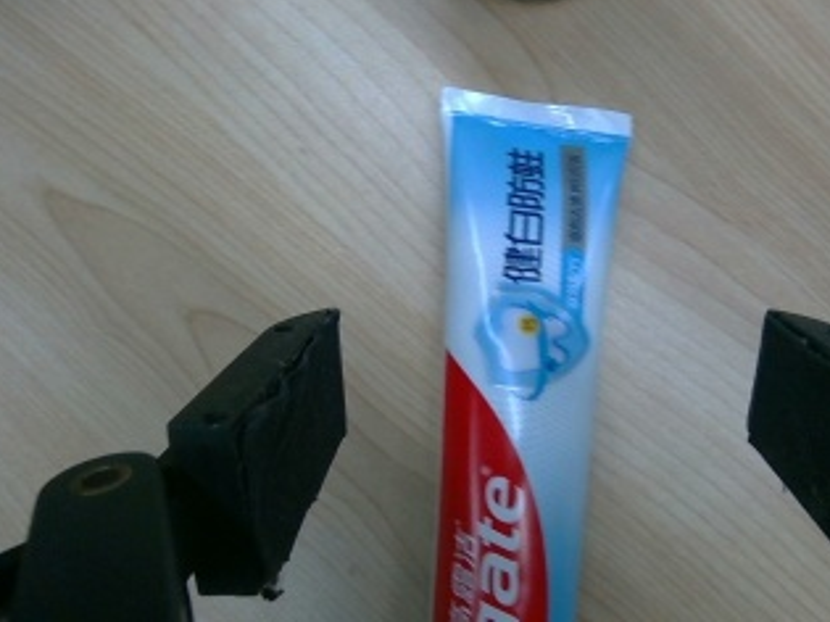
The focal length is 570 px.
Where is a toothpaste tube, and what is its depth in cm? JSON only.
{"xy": [533, 154], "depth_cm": 16.6}
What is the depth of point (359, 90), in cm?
17.7
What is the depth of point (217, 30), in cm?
17.6
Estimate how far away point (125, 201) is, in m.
0.17
